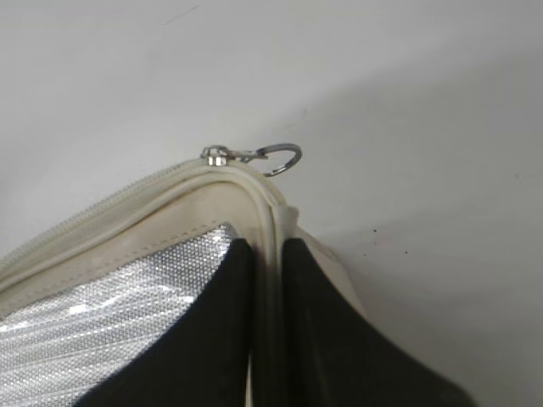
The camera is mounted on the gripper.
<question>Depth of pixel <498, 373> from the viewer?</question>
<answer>174 millimeters</answer>
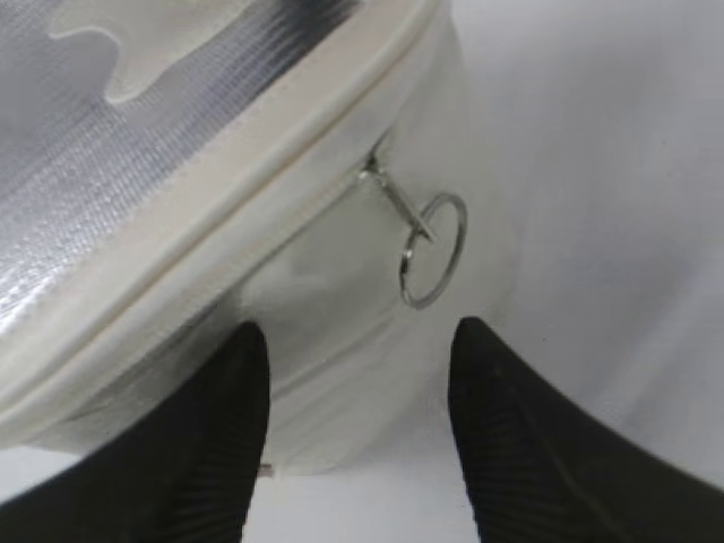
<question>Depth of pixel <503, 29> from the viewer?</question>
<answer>186 millimeters</answer>
